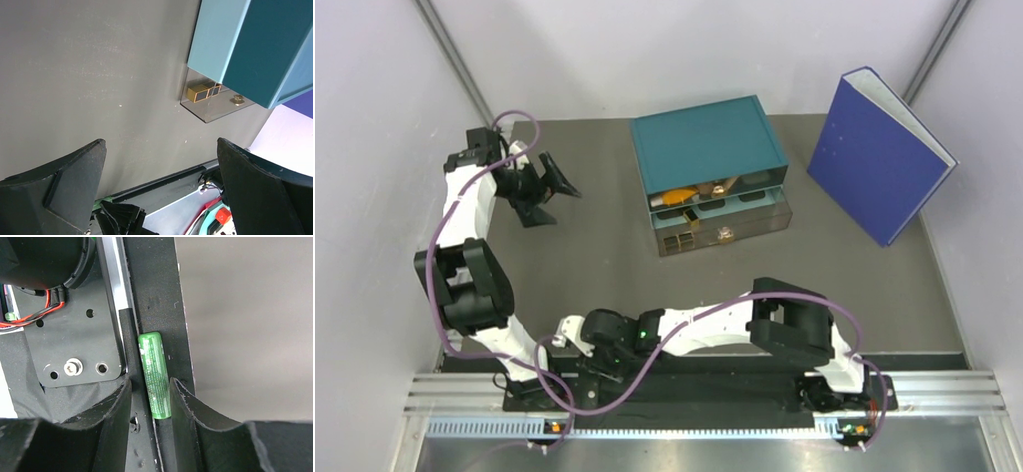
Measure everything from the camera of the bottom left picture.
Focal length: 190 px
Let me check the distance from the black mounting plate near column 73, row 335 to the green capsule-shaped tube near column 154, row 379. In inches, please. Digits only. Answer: 2.6
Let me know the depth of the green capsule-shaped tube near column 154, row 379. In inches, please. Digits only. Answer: 5.8
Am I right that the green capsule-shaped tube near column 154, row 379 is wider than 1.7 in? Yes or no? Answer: no
